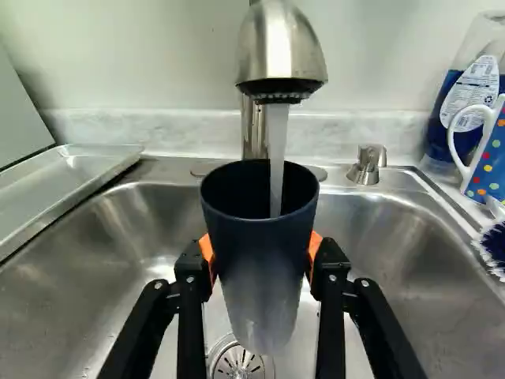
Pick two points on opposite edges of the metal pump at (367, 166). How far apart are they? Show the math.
Physical size ~ 7.1 cm
Opposite edges: (360, 184), (377, 143)
Size in pixels = sqrt((377 - 360)**2 + (184 - 143)**2) = 44 px
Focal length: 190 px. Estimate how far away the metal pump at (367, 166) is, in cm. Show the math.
Distance from the camera = focal length * physical size / size in pixels = 190 * 7.1 / 44 = 30.7 cm
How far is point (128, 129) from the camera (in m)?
0.42
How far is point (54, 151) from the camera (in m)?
0.42
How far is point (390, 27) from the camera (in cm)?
29.5
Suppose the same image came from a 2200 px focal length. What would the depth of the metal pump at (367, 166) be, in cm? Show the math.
Distance from the camera = focal length * physical size / size in pixels = 2200 * 7.1 / 44 = 355.0 cm
